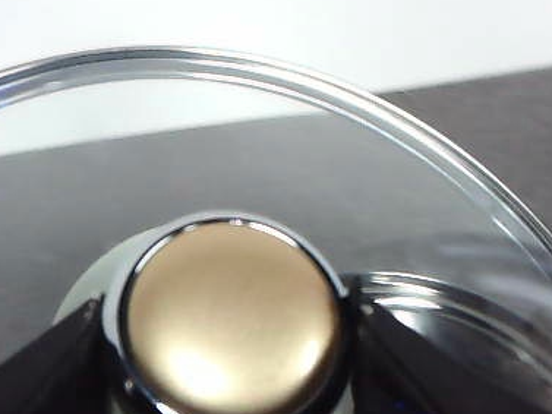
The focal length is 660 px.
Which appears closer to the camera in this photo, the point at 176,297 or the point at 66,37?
the point at 176,297

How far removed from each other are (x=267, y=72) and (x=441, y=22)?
0.68 m

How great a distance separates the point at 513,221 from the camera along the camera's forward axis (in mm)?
230

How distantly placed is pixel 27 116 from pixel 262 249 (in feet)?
2.41

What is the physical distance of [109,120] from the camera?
815mm

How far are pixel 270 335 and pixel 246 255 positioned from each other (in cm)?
1.5

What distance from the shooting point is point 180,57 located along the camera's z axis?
236 mm

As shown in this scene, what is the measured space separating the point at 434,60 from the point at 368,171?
23.6 cm

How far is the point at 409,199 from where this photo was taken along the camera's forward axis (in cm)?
74.2

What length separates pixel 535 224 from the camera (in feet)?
0.73

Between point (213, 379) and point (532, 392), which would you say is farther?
point (532, 392)

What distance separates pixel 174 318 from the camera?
0.339 ft

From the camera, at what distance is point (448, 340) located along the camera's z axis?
0.37m

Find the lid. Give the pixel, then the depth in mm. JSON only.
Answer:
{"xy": [188, 119], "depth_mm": 848}

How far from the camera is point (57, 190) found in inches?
29.04

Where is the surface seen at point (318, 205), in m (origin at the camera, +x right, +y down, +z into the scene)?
(0.046, -0.002, 0.728)

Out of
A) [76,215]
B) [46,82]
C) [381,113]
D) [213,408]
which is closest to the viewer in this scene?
[213,408]

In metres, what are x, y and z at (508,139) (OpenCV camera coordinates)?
(0.284, -0.083, 0.838)
